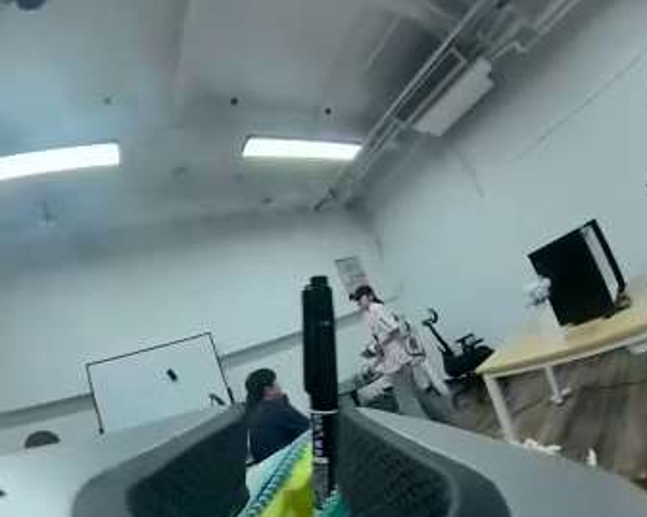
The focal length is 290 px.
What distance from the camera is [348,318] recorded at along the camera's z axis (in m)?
3.981

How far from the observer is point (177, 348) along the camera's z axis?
254.8 cm

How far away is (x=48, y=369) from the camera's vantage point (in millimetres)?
1985

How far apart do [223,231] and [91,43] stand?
2506 mm

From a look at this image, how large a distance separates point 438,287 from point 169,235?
141.07 inches

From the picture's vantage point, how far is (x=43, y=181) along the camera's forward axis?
81.34 inches

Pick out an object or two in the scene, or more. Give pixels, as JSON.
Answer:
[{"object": "black pen", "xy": [319, 369]}]

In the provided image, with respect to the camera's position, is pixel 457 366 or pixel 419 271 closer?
pixel 457 366

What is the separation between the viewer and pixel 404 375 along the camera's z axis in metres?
2.593

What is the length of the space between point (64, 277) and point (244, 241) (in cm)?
219.5

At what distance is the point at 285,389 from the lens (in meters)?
3.165

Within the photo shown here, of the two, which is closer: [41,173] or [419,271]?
[41,173]

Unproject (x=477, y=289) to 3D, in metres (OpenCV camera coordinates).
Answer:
(1.930, 0.372, 3.460)

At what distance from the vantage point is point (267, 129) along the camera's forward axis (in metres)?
3.008

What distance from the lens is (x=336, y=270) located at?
4.185m

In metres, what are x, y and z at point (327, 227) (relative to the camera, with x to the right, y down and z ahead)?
(0.062, -0.472, 4.439)

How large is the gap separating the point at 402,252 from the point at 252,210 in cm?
228.3

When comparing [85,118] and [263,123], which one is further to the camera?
[263,123]
